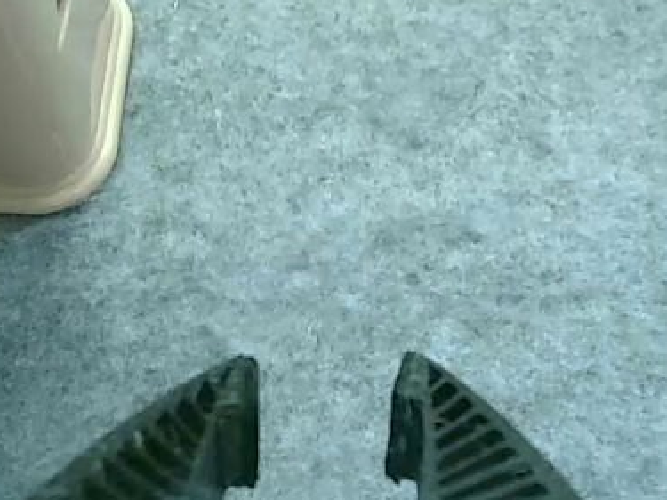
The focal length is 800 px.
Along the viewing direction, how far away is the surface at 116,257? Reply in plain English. Along the camera's viewing axis, the surface at 116,257 is 188 millimetres out.
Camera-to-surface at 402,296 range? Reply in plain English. Relative to the camera, the surface at 402,296 sits at a depth of 188 millimetres.
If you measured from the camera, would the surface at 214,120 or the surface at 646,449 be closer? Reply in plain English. Looking at the surface at 214,120 and the surface at 646,449, what sits nearer the lens is the surface at 646,449.
